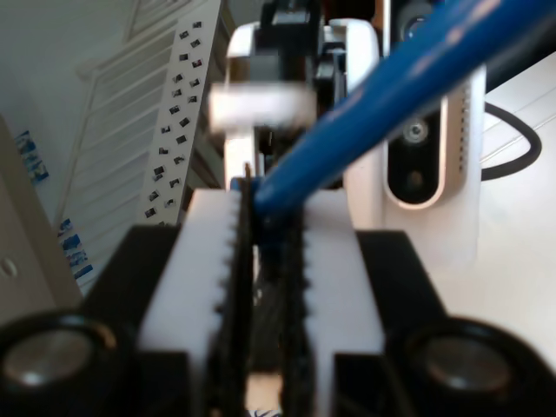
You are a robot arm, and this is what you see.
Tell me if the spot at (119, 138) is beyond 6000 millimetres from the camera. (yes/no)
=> no
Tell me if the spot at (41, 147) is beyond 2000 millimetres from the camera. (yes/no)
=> yes
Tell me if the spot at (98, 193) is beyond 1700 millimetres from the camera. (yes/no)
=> yes
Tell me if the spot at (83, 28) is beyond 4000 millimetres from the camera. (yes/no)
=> no
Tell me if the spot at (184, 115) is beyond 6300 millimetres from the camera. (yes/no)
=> no
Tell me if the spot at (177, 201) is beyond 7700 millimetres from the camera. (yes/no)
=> no
